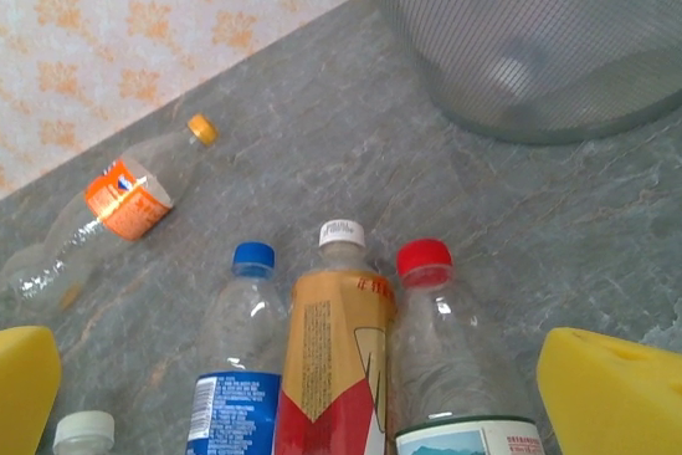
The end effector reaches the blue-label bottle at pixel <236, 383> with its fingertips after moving 0.036 metres left, 0.166 metres down and 0.132 metres forward.
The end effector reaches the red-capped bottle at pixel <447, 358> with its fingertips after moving 0.074 metres right, 0.116 metres down and 0.104 metres forward.
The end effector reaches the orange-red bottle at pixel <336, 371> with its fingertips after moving 0.019 metres right, 0.128 metres down and 0.107 metres forward.
